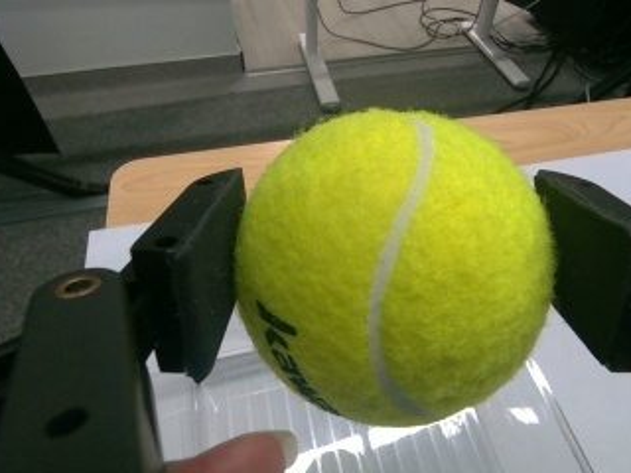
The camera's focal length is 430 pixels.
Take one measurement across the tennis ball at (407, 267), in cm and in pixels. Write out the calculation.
Real span ~ 6.5 cm
Edges: (237, 267), (553, 267)
Apparent span = 553 - 237 = 316 px
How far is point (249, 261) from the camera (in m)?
0.087
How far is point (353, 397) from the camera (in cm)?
8.2
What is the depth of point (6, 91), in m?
0.998
